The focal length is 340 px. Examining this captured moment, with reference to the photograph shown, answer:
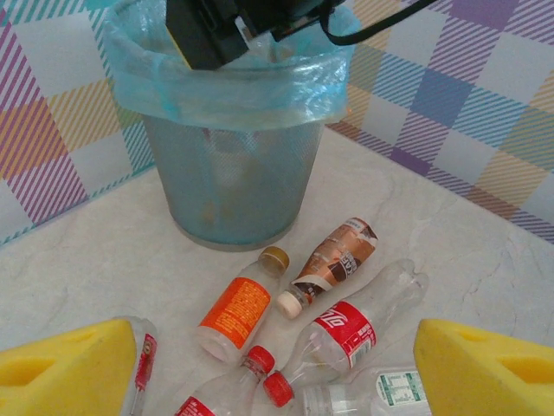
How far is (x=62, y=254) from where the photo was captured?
47.1 centimetres

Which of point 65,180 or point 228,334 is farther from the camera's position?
point 65,180

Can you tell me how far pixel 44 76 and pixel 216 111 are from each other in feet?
0.954

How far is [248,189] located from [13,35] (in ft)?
1.041

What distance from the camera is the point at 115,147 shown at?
559 mm

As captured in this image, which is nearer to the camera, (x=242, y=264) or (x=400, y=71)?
(x=242, y=264)

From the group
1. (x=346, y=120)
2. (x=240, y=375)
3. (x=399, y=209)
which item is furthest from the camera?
(x=346, y=120)

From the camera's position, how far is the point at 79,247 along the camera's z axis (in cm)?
48.2

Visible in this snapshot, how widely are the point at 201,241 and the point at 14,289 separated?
0.795 ft

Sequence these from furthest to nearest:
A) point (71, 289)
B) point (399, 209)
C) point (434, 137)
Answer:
1. point (434, 137)
2. point (399, 209)
3. point (71, 289)

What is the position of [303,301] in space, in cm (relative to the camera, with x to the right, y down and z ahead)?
(3.8, 11.3, 41.6)

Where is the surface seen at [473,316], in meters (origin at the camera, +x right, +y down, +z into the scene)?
(0.273, 0.145, 0.455)

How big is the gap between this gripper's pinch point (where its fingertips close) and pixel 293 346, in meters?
0.341

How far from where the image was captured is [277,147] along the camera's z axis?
14.21 inches

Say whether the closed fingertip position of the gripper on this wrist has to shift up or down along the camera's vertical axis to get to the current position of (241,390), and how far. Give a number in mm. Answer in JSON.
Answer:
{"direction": "down", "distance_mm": 143}

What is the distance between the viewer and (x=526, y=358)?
0.228 feet

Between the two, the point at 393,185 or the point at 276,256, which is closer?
the point at 276,256

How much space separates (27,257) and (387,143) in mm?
693

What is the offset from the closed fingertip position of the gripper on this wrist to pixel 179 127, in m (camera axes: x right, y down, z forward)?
(-0.091, -0.114, 0.237)

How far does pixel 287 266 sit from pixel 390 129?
437 mm

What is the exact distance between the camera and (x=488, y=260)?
52.5 centimetres

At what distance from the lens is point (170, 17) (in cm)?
23.9

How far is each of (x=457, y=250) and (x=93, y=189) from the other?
0.601 meters

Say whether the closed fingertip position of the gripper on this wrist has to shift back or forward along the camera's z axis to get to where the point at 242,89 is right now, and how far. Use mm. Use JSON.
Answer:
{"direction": "forward", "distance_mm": 188}

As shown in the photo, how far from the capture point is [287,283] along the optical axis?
0.467 metres

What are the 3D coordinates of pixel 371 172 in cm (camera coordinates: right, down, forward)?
(19.1, -6.9, 65.0)

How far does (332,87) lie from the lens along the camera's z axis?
31.8 cm
